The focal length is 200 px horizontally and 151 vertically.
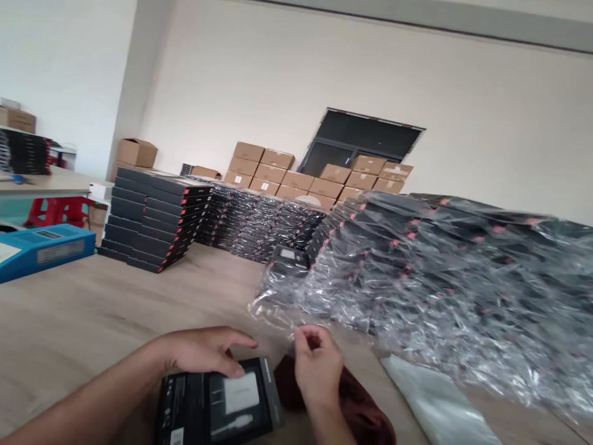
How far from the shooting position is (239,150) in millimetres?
2265

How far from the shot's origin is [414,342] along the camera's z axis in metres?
0.54

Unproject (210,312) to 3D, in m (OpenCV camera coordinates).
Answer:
(-0.203, 0.281, 0.444)

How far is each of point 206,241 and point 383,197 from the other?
67.7 cm

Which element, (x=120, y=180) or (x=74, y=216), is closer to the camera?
(x=120, y=180)

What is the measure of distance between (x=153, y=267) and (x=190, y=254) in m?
0.16

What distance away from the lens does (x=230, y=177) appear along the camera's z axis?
7.887 feet

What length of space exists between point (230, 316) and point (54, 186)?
4.704ft

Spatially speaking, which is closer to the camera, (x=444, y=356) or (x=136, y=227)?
(x=136, y=227)

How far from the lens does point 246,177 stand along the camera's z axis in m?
2.32

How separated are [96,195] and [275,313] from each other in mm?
1360

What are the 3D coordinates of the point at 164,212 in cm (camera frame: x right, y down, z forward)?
(-32.8, -3.2, 44.4)

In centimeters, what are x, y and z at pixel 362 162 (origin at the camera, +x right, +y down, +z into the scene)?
(69.3, -87.0, 227.3)

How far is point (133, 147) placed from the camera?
7.295 feet

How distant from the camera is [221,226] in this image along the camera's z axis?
2.467 feet

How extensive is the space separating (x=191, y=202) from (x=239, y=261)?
38.9 centimetres

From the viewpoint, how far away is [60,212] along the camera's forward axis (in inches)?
54.74

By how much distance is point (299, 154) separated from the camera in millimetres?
2445

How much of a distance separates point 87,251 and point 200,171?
2.42 metres

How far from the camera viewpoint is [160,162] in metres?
2.62

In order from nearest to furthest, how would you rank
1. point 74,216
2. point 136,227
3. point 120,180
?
point 120,180, point 136,227, point 74,216

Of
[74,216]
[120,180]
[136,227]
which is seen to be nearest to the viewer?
[120,180]
